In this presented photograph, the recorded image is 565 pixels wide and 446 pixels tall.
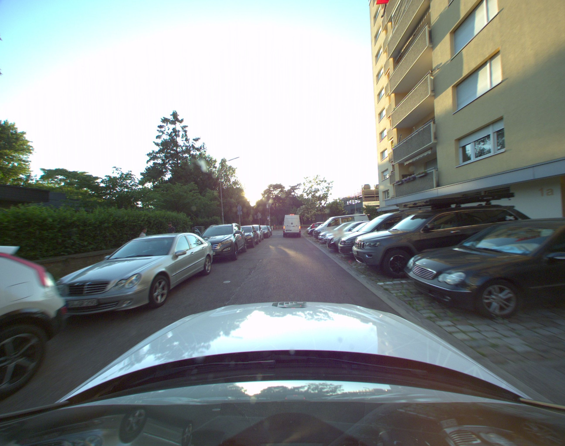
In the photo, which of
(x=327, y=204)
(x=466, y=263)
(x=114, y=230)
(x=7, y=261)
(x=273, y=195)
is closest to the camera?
(x=7, y=261)

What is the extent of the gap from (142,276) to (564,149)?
12206 mm

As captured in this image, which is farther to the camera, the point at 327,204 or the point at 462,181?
the point at 327,204

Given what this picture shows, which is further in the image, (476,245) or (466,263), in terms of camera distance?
(476,245)

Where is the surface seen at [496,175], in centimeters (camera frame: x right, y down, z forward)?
(814, -176, 820)

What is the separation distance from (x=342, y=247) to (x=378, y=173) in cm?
2663

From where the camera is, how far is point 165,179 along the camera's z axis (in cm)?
3626

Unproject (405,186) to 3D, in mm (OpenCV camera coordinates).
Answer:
(8517, -2449, 15093)

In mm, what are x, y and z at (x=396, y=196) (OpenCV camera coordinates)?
(8553, -1934, 16470)

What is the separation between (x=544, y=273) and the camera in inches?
127

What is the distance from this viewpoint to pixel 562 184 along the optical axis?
274 inches

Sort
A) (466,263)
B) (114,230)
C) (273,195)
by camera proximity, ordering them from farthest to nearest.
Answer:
(273,195) → (114,230) → (466,263)

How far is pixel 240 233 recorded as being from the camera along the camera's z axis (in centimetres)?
1145

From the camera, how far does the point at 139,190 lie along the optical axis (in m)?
15.7

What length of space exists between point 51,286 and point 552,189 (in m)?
12.7

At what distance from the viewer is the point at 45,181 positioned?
127 feet

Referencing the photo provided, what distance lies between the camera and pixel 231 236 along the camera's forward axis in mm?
9559

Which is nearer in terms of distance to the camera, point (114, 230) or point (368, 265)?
point (368, 265)

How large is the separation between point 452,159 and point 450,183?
3.87ft

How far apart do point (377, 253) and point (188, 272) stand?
505cm

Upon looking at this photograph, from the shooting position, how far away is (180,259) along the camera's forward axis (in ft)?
16.8

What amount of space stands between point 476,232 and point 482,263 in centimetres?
167

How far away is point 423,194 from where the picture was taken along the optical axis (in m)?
12.7
